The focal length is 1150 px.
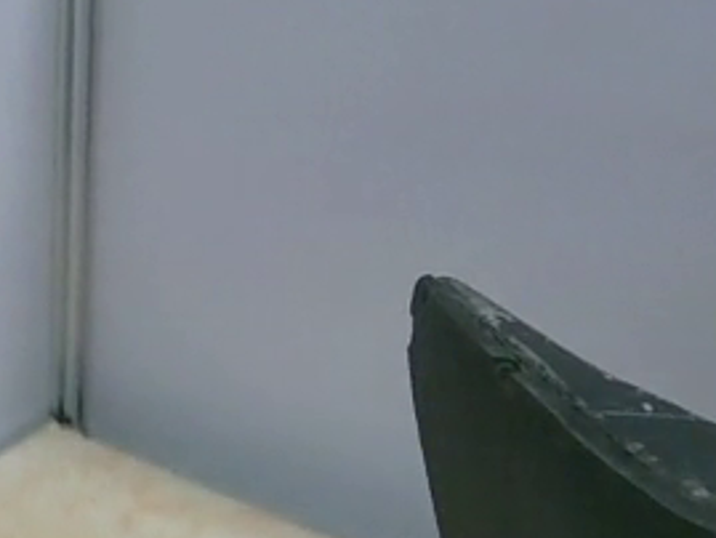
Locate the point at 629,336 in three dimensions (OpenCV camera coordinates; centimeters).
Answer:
(19.7, 4.8, 93.3)

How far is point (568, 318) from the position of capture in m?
0.949

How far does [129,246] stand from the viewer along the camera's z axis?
1.109m

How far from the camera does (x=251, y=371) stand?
1.091 meters

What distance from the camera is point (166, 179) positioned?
106.8cm

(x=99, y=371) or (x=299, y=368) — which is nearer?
(x=299, y=368)

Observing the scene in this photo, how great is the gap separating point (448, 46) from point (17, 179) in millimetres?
412

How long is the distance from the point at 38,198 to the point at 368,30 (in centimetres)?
36.1

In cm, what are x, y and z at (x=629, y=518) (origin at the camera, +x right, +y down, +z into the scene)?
(1.9, 1.8, 9.3)

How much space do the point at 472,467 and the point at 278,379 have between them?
0.957 m

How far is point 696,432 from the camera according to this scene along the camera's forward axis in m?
0.104

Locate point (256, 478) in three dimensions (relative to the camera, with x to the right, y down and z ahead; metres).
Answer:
(-0.098, 0.192, 1.092)

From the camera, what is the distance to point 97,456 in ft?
3.581

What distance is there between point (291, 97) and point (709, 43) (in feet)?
1.077

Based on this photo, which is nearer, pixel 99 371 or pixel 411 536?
pixel 411 536

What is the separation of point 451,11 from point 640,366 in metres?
0.303

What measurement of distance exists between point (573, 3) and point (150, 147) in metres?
0.407

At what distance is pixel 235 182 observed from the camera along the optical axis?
1037mm

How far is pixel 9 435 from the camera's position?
1.109m

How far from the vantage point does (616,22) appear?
2.832ft
